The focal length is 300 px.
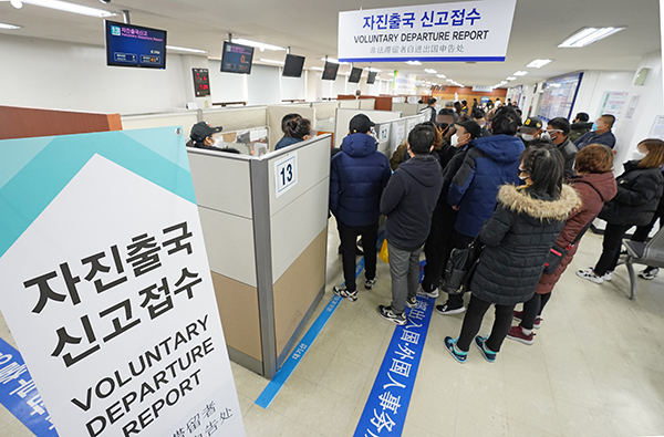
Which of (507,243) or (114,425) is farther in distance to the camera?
(507,243)

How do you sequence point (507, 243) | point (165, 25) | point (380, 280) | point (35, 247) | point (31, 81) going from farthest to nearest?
point (31, 81) > point (165, 25) > point (380, 280) > point (507, 243) > point (35, 247)

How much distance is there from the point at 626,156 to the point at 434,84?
904 inches

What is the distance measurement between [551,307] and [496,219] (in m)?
1.92

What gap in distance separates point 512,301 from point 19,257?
2348 millimetres

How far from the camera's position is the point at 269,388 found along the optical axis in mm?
2061

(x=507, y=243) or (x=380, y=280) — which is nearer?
(x=507, y=243)

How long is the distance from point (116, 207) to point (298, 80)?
14.7m

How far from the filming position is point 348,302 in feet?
9.61

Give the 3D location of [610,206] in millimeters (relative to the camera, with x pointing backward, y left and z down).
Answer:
(-3045, -2804, -123)

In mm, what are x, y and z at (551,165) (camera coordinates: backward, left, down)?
(-1604, -1166, -282)

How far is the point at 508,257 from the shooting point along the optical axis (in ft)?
6.02

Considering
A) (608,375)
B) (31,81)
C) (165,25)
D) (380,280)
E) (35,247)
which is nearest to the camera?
(35,247)

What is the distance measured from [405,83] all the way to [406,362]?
18910 mm

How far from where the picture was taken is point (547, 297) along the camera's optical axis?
2457 mm

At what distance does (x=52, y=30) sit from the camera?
5180mm

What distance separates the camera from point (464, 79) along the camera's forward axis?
51.3ft

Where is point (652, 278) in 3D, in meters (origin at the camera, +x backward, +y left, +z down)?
(-3.50, -3.71, 0.69)

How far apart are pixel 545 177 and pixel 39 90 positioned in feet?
28.3

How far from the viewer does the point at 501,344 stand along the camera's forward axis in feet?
8.09

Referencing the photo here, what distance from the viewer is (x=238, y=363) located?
223cm

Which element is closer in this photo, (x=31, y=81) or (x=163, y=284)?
(x=163, y=284)

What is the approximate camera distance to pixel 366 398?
2.02 m
